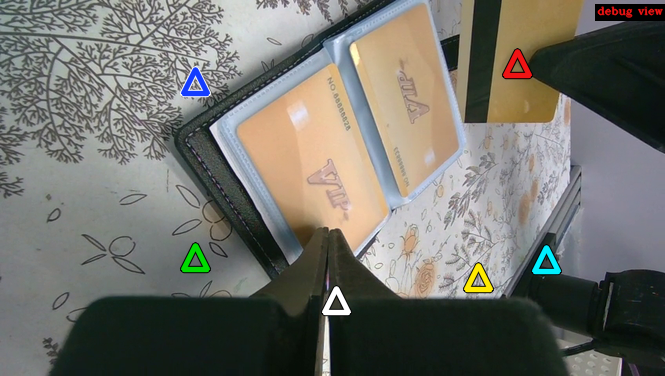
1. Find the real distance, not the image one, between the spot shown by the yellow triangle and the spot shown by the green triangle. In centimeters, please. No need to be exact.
roughly 27 cm
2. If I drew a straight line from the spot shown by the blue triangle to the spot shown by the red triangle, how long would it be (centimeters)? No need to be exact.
Close to 16 cm.
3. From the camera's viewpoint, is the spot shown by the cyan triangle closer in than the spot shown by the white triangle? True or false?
false
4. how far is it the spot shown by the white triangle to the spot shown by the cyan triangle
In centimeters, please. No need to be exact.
I get 47 cm.
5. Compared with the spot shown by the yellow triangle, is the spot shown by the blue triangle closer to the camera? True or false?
true
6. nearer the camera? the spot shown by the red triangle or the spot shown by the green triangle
The spot shown by the green triangle, it seems.
